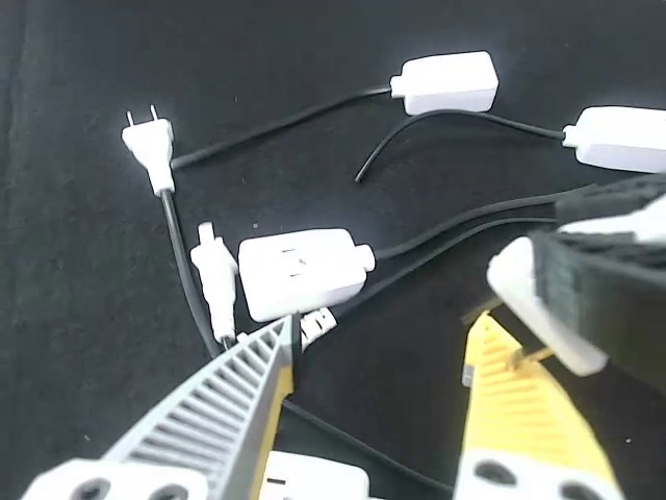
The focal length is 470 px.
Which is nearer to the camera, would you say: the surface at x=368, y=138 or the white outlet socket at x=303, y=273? the white outlet socket at x=303, y=273
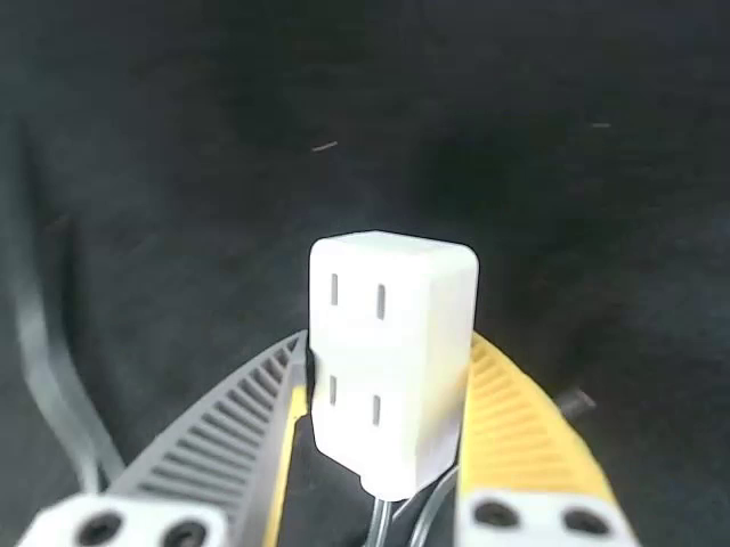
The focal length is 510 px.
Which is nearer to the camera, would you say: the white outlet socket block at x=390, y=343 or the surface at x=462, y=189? the white outlet socket block at x=390, y=343
